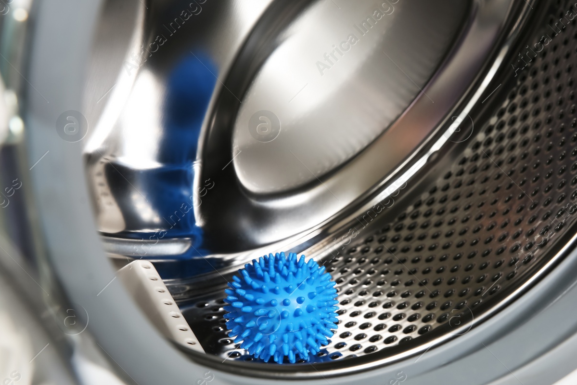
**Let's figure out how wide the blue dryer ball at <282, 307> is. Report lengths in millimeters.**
67 mm

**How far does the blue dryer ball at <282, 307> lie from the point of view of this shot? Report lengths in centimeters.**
46.9 cm.

